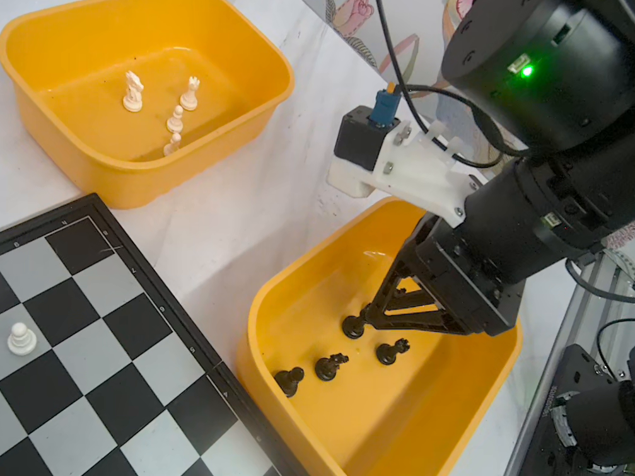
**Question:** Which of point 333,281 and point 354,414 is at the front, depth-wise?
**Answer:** Point 354,414.

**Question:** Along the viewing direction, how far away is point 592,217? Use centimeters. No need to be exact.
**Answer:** 24 cm.

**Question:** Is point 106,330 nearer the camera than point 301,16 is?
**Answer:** Yes.

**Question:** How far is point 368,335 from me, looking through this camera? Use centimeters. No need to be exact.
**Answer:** 39 cm.

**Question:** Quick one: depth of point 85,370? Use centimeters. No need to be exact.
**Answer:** 24 cm.

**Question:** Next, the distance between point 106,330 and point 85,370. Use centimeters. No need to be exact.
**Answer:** 3 cm.

